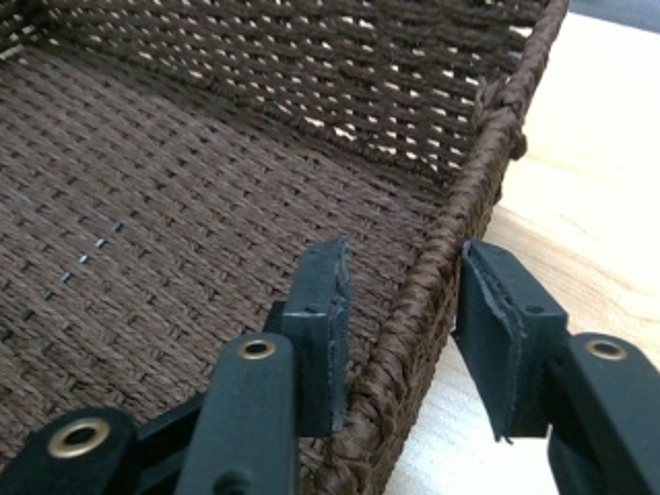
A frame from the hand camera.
(1) Quick one: depth of point [479, 446]?
Solution: Point [479, 446] sits 7.1 inches from the camera.
(2) how far is point [479, 446] from point [234, 380] in real life
Solution: The actual distance between point [234, 380] and point [479, 446] is close to 6.0 inches.
(3) Depth estimate for point [89, 81], please.
Solution: Point [89, 81] appears at a camera distance of 12.5 inches.
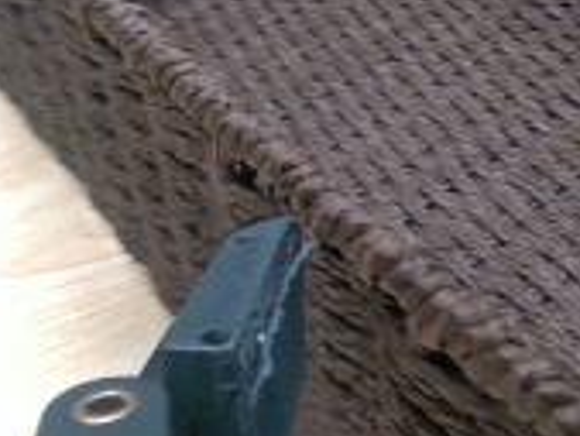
(4) Quick one: depth of point [46, 200]?
Solution: Point [46, 200] sits 11.4 inches from the camera.
(5) how far is point [183, 351] from point [574, 235] in real life
Solution: The actual distance between point [574, 235] and point [183, 351] is close to 8.2 inches.
(6) Depth estimate for point [29, 221], please.
Solution: Point [29, 221] appears at a camera distance of 11.1 inches.
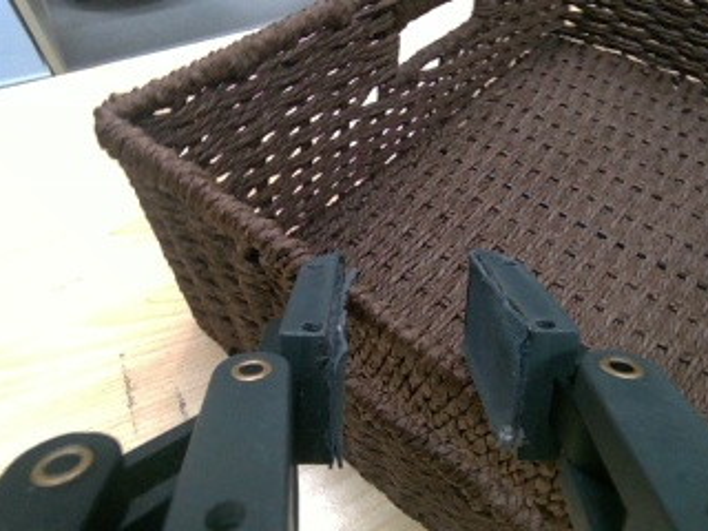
(7) Quick one: depth of point [120, 363]?
Solution: Point [120, 363] sits 8.9 inches from the camera.
(8) how far is point [23, 120] from point [251, 248] in real life
Solution: The actual distance between point [251, 248] and point [23, 120] is close to 11.9 inches.
(9) Depth estimate for point [467, 465], please.
Solution: Point [467, 465] appears at a camera distance of 4.3 inches.
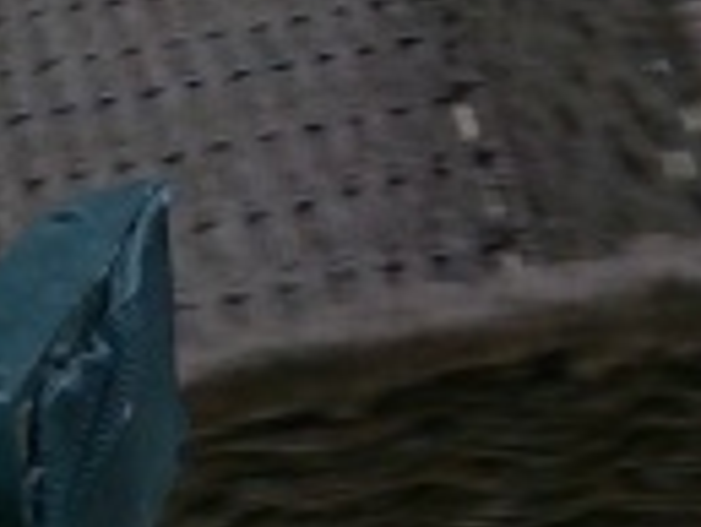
(10) Quick one: depth of point [29, 149]?
Solution: Point [29, 149] sits 12.3 inches from the camera.
(11) how far is point [404, 187] from point [339, 2] in real life
Solution: The actual distance between point [339, 2] and point [404, 187] is close to 3.0 inches.
(12) Depth estimate for point [404, 187], please.
Solution: Point [404, 187] appears at a camera distance of 11.3 inches.
